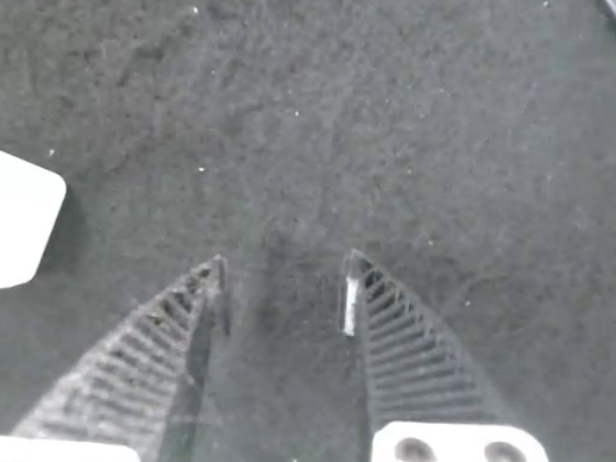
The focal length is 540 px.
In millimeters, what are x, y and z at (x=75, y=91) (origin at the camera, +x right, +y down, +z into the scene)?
(-59, -35, 133)

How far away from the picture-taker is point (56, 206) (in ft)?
0.43

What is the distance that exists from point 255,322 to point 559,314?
0.239 ft

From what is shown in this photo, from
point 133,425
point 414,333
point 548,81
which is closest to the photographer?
point 133,425

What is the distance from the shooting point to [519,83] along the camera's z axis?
132 mm

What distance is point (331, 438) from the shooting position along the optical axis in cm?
13.5

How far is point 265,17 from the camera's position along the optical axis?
13.1 cm

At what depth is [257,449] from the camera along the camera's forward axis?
0.444ft

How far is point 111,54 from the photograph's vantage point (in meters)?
0.13

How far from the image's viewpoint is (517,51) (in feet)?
0.43

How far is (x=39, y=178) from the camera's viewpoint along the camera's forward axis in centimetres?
13.1

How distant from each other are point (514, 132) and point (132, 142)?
0.307 ft

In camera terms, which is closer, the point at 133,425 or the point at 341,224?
the point at 133,425

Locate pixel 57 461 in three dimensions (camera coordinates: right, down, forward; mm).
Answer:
(-34, 31, 73)

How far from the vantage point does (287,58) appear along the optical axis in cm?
13.2

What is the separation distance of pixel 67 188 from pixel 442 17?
10.2cm

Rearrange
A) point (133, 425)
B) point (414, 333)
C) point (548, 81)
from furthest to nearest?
point (548, 81) > point (414, 333) > point (133, 425)

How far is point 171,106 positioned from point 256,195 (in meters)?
0.03

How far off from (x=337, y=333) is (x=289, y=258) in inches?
0.85

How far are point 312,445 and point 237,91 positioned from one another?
0.09 meters

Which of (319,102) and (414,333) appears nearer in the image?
(414,333)

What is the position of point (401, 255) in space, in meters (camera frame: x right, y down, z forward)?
(0.023, 0.006, 0.133)

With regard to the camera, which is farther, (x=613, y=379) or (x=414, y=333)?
(x=613, y=379)
